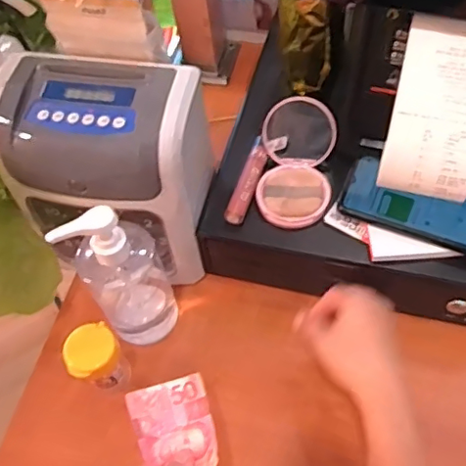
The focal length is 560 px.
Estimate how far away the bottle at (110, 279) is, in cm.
52.2
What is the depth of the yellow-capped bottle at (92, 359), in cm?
53.5
